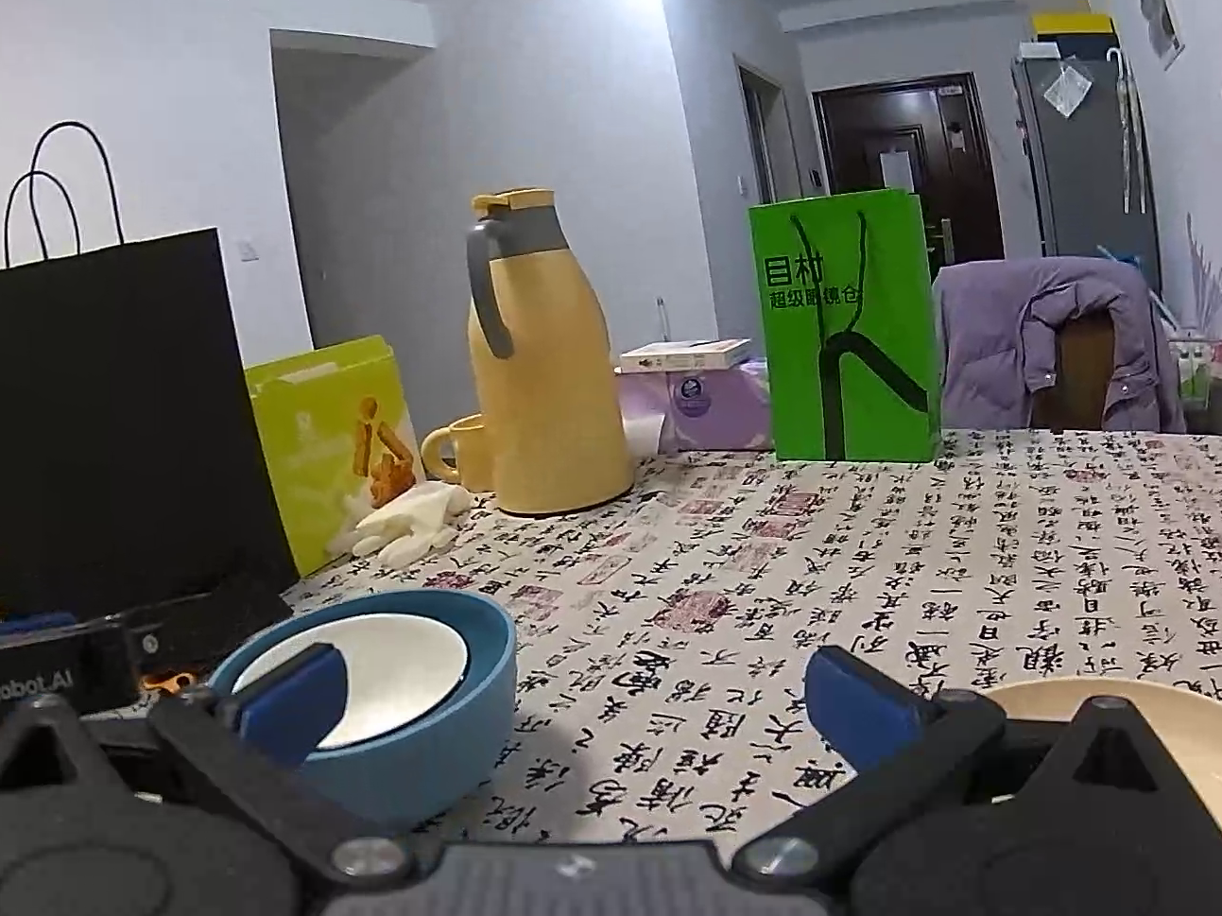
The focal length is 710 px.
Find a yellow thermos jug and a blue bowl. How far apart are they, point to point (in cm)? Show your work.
Yellow thermos jug: at (537, 329), depth ≈ 64.9 cm
Blue bowl: at (400, 777), depth ≈ 24.7 cm
Difference in the image plane ≈ 25.9 cm
Depth difference = 64.9 - 24.7 = 40.2 cm
Straight-line distance = sqrt(difference in the image plane^2 + depth difference^2) = sqrt(25.9^2 + 40.2^2) = 47.8 cm
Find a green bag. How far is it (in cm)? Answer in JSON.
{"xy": [841, 265], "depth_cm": 65.3}
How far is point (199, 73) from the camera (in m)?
2.293
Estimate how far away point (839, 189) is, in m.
4.489
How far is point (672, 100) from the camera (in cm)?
275.3
